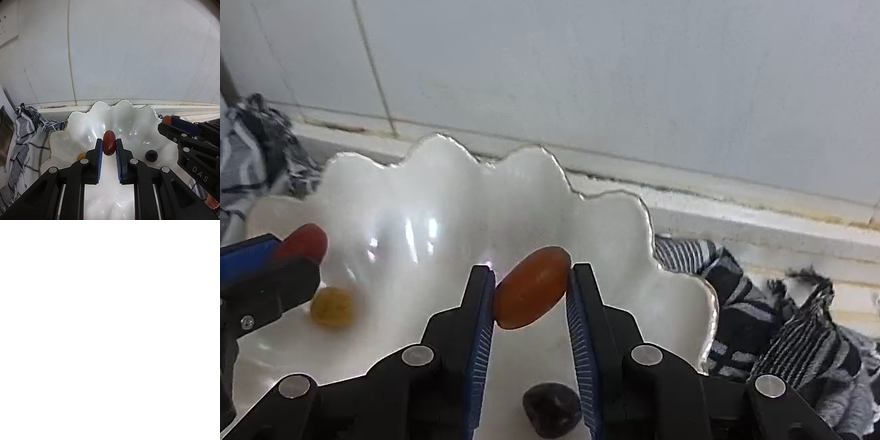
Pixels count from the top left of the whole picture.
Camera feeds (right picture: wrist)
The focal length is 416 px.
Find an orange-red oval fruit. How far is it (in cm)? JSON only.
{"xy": [531, 286], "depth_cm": 11.6}
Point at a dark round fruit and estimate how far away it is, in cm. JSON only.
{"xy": [552, 409], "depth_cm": 16.9}
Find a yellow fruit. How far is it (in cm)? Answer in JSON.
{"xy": [333, 306], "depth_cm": 21.5}
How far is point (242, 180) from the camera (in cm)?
28.5
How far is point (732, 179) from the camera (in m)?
0.224
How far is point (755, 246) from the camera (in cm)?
23.2
